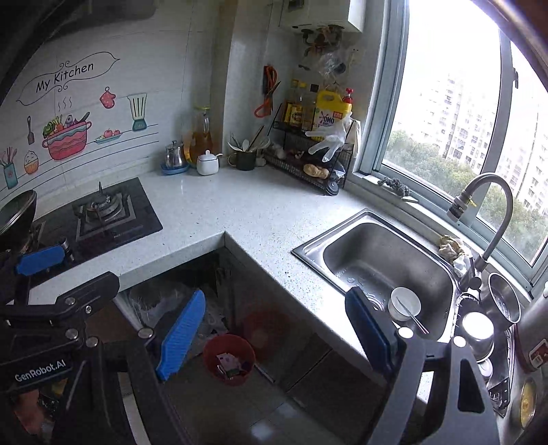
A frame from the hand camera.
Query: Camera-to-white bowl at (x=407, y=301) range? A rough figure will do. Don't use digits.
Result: Fifty-six centimetres
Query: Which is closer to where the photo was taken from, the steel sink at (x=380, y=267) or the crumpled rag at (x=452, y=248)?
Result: The crumpled rag
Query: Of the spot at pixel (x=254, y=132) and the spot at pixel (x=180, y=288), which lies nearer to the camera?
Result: The spot at pixel (x=180, y=288)
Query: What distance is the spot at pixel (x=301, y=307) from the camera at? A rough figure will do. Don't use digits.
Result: Thirty-eight centimetres
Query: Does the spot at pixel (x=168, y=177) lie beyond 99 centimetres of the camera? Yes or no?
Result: No
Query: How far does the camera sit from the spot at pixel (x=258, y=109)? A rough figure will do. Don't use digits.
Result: Seventy-seven centimetres
